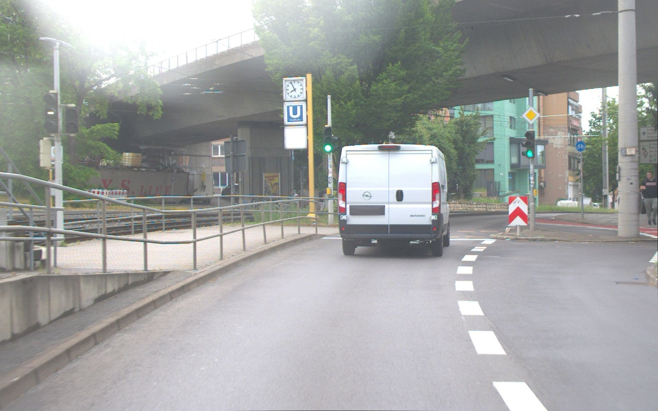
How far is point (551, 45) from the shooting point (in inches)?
1951

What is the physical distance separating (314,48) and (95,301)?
27.7 m

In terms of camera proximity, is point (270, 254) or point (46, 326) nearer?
point (46, 326)

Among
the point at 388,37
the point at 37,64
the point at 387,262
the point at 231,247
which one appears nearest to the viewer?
the point at 387,262

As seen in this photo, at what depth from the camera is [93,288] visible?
12.4m

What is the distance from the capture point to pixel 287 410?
7.84m

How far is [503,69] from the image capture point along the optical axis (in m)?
53.0

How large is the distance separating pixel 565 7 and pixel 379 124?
38.6 ft

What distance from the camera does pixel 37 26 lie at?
65298 millimetres

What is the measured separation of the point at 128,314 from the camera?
39.4 feet

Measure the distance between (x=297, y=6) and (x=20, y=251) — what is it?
24.9 metres

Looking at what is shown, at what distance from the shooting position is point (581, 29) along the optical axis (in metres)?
47.6

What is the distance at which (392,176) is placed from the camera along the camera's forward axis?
22.3m

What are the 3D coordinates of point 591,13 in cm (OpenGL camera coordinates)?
(1055, 742, -4676)

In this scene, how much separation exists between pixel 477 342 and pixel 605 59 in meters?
38.6

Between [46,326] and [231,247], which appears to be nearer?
[46,326]

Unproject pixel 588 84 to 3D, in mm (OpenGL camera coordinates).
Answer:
(12567, 5576, -56356)

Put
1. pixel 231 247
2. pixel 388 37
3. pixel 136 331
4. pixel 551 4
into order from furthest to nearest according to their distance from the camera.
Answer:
1. pixel 551 4
2. pixel 388 37
3. pixel 231 247
4. pixel 136 331

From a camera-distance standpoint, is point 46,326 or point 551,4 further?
point 551,4

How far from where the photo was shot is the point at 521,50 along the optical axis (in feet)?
169

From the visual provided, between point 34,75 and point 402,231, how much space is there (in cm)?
4912

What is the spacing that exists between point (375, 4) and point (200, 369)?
33418 millimetres

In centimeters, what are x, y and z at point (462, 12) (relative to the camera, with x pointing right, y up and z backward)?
(513, 709, -4431)
